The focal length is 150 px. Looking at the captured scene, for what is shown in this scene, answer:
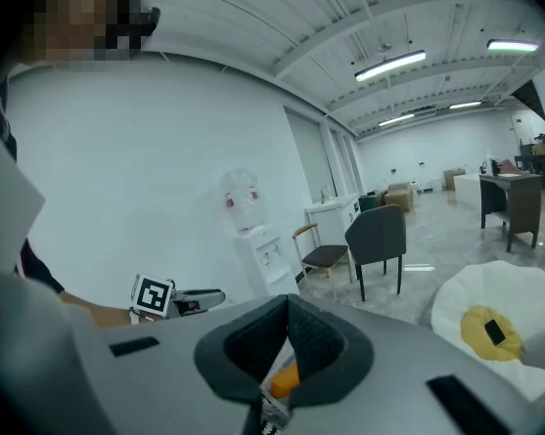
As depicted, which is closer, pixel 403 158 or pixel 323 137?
pixel 323 137

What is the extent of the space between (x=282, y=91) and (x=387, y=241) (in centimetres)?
260.1

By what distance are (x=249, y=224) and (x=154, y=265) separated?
2.306ft

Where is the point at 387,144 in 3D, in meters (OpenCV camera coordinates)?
(3.654, -2.439, 3.690)

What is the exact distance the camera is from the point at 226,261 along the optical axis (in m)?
1.131

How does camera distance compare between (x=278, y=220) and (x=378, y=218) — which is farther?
(x=278, y=220)

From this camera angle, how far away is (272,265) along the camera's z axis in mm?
1068

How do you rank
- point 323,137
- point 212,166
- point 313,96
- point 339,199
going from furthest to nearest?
point 323,137 → point 313,96 → point 339,199 → point 212,166

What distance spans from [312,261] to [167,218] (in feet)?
3.805

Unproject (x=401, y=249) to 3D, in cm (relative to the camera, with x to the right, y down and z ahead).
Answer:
(86.9, 21.4, 77.2)

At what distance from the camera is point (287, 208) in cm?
168.3

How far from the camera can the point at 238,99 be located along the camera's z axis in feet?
4.612

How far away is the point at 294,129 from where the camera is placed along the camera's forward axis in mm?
2337

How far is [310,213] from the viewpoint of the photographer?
6.122 ft

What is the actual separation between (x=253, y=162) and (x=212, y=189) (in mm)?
531

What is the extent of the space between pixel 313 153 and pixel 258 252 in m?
2.388

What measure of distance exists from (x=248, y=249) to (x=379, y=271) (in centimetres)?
134.8

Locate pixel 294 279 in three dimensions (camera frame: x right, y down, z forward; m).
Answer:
(0.178, 0.526, 1.191)

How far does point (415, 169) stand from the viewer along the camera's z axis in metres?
3.299

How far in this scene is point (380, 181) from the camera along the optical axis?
407.8 cm

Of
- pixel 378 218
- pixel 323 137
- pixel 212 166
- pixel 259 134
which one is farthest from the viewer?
pixel 323 137

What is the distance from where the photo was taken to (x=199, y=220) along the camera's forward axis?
104.4cm
